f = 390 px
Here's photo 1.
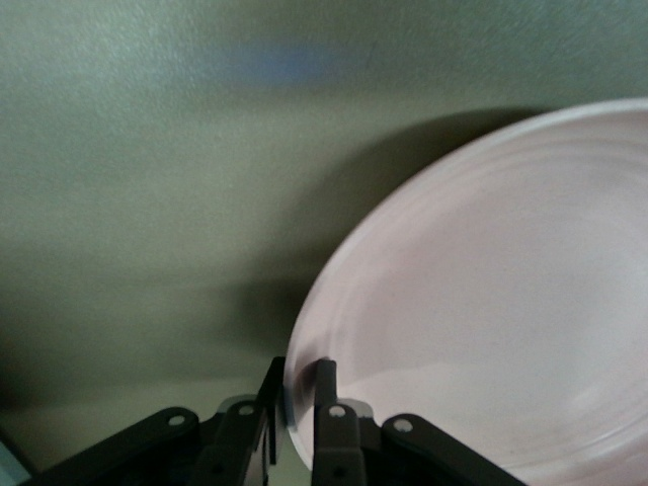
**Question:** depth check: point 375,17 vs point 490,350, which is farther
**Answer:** Point 490,350

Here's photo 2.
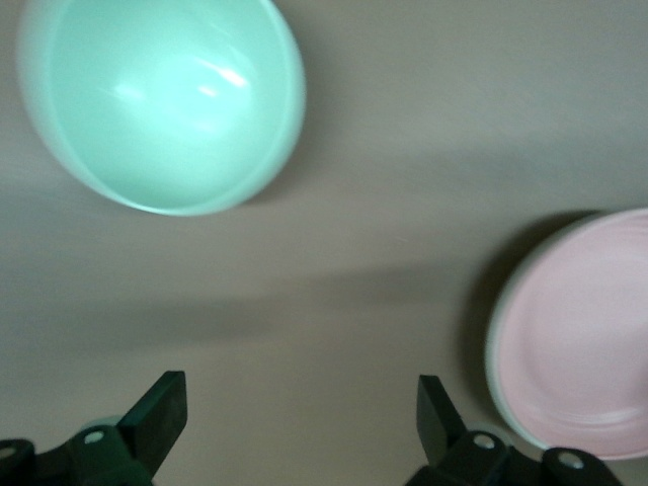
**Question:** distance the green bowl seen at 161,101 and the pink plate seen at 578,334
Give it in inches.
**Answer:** Approximately 13.2 inches

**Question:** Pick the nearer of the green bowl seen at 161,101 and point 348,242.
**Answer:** The green bowl seen at 161,101

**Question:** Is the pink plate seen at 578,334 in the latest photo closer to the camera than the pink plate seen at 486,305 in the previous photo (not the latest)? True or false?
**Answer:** False

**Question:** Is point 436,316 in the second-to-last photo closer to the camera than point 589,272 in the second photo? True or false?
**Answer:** True

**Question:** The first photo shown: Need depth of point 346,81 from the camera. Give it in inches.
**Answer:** Approximately 4.6 inches

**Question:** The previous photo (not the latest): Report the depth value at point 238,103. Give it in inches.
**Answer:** Approximately 4.7 inches

